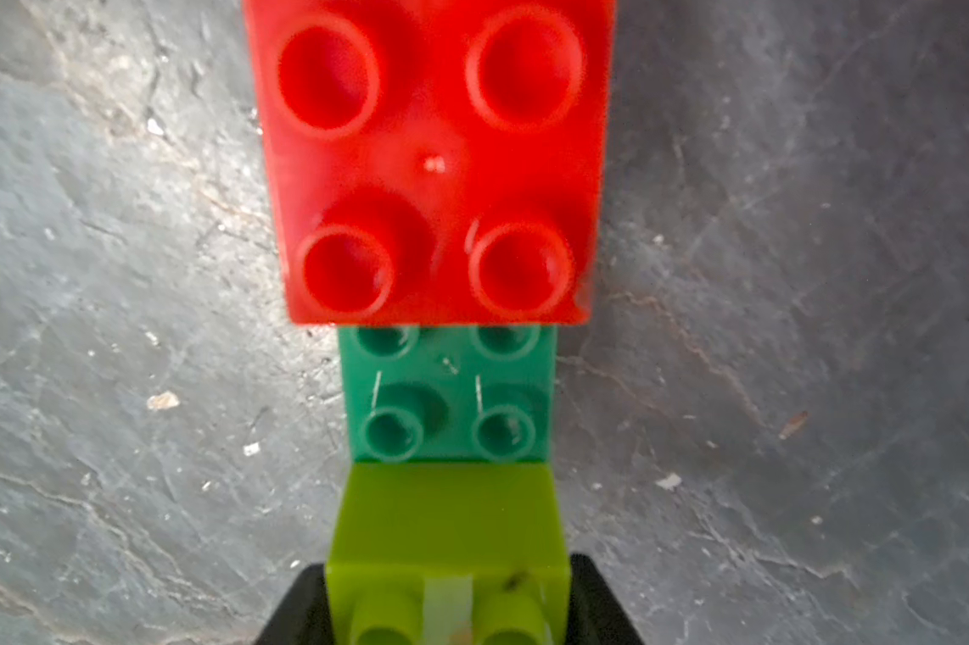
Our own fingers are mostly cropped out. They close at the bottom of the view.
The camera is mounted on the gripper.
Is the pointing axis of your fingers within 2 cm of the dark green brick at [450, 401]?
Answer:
No
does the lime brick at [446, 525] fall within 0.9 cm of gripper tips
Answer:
No
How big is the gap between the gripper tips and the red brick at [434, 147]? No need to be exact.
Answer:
8 cm
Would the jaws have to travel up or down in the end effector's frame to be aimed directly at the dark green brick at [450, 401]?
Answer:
Up
